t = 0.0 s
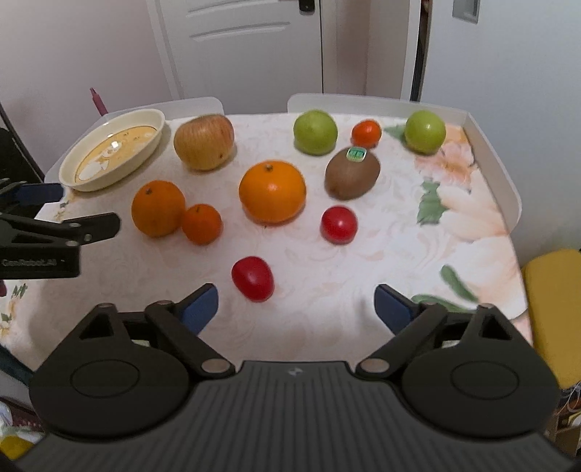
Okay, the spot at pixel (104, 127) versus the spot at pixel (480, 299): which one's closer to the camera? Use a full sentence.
Weighing the spot at pixel (104, 127) against the spot at pixel (480, 299) for camera distance, the nearer is the spot at pixel (480, 299).
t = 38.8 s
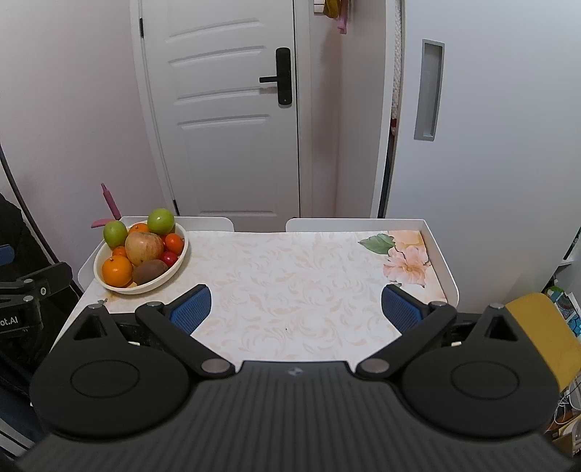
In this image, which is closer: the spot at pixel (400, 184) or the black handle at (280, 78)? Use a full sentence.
Of the black handle at (280, 78) and the spot at pixel (400, 184), the one nearer the lens is the spot at pixel (400, 184).
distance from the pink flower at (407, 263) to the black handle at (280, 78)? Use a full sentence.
The 3D distance between the pink flower at (407, 263) and the black handle at (280, 78) comes to 40.1 inches.
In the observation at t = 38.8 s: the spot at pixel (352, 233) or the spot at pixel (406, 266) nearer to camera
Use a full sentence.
Measured from the camera, the closer of the spot at pixel (352, 233) and the spot at pixel (406, 266) is the spot at pixel (406, 266).
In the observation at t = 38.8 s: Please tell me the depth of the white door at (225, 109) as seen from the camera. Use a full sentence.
Judging by eye, the white door at (225, 109) is 48.1 inches from the camera.
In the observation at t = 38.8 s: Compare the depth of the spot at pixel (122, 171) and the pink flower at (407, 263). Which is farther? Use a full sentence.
Between the spot at pixel (122, 171) and the pink flower at (407, 263), the more distant from the lens is the spot at pixel (122, 171).
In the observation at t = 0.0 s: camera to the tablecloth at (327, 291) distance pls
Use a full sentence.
Judging by eye, the tablecloth at (327, 291) is 8.3 inches from the camera.
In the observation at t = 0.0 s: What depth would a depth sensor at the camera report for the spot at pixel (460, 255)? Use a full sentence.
From the lens, the spot at pixel (460, 255) is about 8.5 inches away.
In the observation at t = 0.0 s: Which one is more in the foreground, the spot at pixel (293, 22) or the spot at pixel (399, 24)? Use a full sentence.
Of the spot at pixel (293, 22) and the spot at pixel (399, 24), the shallower in depth is the spot at pixel (399, 24).
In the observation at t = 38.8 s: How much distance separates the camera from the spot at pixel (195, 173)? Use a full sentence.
Seen from the camera, the spot at pixel (195, 173) lies at a depth of 56.7 inches.
